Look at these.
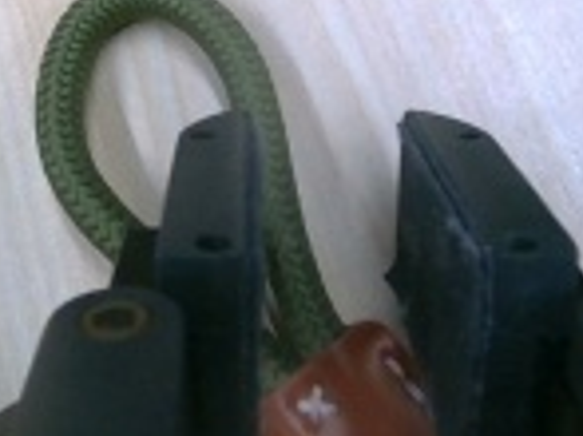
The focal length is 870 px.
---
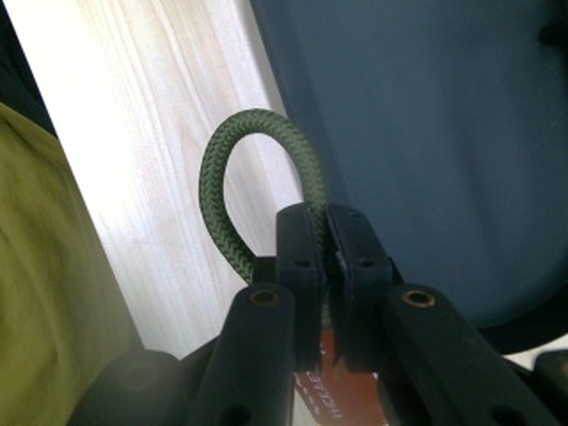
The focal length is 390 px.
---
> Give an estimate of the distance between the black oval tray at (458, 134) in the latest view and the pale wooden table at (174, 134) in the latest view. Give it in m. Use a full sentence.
As the crow flies, the black oval tray at (458, 134) in the latest view to the pale wooden table at (174, 134) in the latest view is 0.157 m.
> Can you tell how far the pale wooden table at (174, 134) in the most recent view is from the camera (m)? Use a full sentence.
In camera coordinates, the pale wooden table at (174, 134) in the most recent view has a depth of 0.219 m.
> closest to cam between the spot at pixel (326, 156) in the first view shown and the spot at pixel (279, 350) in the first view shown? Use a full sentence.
From the camera's viewpoint, the closer of the spot at pixel (326, 156) in the first view shown and the spot at pixel (279, 350) in the first view shown is the spot at pixel (279, 350) in the first view shown.
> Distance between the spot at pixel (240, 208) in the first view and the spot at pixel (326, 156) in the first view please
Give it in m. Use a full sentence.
The estimated distance from the spot at pixel (326, 156) in the first view to the spot at pixel (240, 208) in the first view is 0.046 m.
